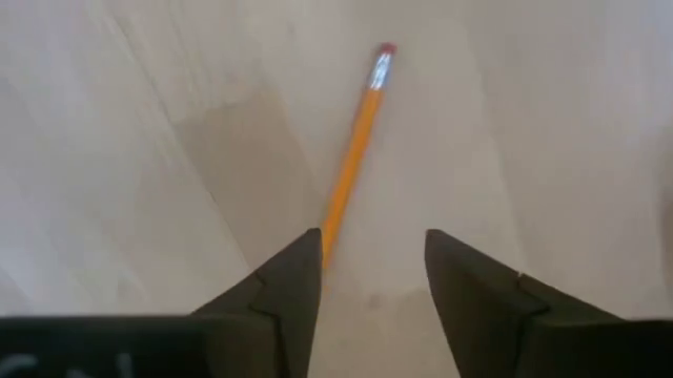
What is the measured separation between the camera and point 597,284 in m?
0.21

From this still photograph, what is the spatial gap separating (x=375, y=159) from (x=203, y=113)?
0.08m

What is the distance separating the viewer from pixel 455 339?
0.278 feet

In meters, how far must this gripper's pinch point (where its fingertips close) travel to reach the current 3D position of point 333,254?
0.07

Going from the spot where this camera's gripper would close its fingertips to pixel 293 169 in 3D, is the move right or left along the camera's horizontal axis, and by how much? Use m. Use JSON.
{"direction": "left", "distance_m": 0.030}

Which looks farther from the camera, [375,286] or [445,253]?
[375,286]

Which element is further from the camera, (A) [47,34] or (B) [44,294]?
(B) [44,294]

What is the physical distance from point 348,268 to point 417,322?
0.185ft

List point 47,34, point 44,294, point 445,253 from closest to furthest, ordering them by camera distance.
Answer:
point 445,253, point 47,34, point 44,294

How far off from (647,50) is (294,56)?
184 mm

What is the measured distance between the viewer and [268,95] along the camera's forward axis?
149mm

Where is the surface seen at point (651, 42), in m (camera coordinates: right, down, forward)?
(0.165, -0.075, 0.177)

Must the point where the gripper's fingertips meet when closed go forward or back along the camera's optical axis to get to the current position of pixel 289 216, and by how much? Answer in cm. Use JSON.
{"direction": "forward", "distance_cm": 5.6}

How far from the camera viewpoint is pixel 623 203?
0.656 ft

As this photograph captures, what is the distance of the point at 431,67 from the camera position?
0.16 m

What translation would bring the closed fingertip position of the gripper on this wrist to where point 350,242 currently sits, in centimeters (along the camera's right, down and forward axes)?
(-0.3, 0.9, 6.5)

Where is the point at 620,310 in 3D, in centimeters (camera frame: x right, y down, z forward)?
(18.7, 8.1, 22.2)

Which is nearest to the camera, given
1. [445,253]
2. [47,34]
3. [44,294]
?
[445,253]

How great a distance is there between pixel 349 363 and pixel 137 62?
18.4 centimetres

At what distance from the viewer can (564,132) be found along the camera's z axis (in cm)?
18.1

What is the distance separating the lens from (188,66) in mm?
141

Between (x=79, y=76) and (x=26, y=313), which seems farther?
(x=26, y=313)

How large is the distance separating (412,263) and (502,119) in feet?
0.29

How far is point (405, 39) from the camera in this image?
15.4 centimetres

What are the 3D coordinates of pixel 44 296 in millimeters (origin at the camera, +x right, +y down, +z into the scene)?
(-132, 50, 154)

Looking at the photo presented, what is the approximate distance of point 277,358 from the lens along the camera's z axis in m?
0.07

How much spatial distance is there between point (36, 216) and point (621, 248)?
0.31 meters
